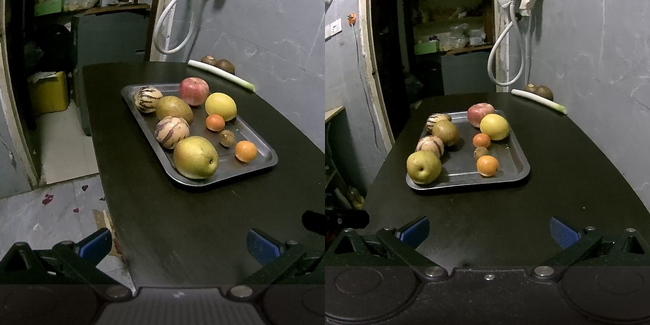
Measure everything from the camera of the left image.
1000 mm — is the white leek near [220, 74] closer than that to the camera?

Yep.

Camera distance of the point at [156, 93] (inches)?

Approx. 14.3 in.

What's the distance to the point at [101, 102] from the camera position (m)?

Approx. 0.410 m.

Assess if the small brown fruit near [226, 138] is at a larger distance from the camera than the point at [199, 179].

Yep.

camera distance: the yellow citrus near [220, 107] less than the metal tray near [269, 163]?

Nope.

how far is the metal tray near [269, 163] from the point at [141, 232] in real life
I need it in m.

Approx. 0.228 m.

